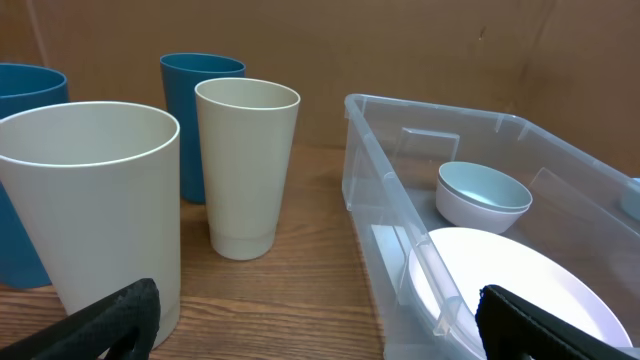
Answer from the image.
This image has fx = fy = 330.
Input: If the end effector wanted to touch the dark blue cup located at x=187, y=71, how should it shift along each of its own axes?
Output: 12.9 centimetres left; 3.0 centimetres up; 25.7 centimetres forward.
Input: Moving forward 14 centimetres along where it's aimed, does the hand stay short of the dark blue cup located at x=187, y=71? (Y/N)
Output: Y.
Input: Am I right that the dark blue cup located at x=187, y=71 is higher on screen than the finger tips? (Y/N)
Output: Y.
